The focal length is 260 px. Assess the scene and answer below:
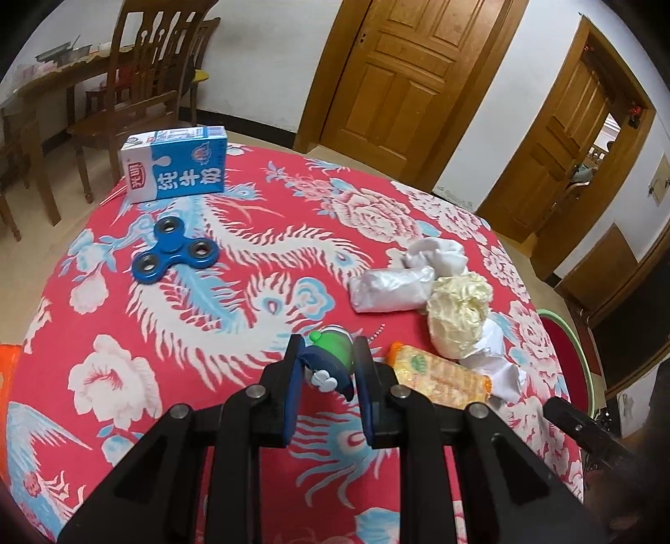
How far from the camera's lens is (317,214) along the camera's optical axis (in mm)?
266

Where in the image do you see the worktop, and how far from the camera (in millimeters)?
(260, 260), 202 millimeters

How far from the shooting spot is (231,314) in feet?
0.540

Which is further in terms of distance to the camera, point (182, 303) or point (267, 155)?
point (267, 155)

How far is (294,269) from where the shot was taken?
207mm

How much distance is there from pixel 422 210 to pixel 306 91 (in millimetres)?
1483

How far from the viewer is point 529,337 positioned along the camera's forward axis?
0.814ft

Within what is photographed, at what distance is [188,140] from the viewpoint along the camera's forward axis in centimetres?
18.4

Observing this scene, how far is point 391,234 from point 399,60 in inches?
67.36

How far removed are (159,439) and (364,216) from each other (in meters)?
0.281

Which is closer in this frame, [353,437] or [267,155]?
[353,437]

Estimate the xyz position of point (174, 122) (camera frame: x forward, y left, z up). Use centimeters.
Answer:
(78.9, 66.3, 65.1)

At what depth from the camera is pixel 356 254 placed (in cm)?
24.2

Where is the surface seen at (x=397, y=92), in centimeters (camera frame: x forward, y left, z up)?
(137.8, -44.0, 124.9)

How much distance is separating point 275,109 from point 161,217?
1.675m

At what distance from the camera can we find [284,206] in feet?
0.847

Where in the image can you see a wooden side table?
(63,75)

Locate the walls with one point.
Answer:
(268, 63)

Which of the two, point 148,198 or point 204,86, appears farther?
point 204,86

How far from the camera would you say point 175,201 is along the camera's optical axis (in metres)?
0.217
